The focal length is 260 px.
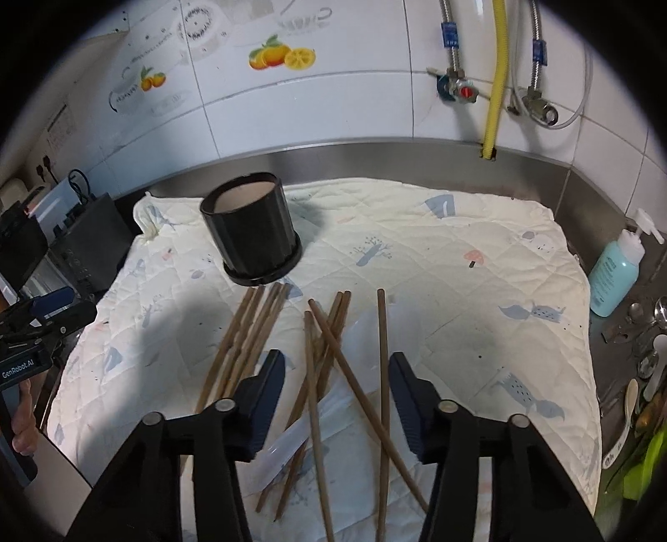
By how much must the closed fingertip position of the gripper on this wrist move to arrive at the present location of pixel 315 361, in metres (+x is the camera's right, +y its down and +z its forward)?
(-0.019, 0.033, 0.107)

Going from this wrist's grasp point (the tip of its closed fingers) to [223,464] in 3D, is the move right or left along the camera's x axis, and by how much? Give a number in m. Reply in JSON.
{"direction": "left", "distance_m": 0.030}

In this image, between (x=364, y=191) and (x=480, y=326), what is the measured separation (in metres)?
0.257

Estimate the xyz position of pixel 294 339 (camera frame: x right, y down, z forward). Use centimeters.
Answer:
(-4.1, 5.3, 25.9)

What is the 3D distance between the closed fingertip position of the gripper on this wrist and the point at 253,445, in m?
0.069

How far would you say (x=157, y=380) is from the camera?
0.235 m

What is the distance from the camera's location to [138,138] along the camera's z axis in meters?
0.337

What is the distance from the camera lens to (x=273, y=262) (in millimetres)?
307

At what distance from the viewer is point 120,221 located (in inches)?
15.78

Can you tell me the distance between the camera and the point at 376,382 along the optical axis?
0.705ft

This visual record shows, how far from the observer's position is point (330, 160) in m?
0.356

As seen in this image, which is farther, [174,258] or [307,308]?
[174,258]

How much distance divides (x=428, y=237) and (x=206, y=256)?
339mm

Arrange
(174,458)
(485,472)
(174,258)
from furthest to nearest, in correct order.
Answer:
(174,258)
(485,472)
(174,458)

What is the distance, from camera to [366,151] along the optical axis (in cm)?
34.0

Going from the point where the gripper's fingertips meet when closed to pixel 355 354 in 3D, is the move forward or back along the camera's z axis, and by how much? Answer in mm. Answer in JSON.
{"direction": "forward", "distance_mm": 109}

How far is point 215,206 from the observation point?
0.975 ft

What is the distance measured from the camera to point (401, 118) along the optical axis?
12.34 inches

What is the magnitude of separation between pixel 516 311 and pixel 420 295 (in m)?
0.120

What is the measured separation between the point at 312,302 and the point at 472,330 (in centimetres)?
17.5

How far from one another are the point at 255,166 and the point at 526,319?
0.442m

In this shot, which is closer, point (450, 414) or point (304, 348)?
point (450, 414)

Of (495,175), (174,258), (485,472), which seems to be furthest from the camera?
(174,258)

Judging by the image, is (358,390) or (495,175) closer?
(358,390)

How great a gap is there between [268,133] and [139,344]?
0.375 m

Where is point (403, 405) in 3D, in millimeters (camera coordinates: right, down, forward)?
(26, 44, 87)

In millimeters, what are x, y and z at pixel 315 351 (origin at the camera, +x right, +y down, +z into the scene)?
(-18, 62, 243)
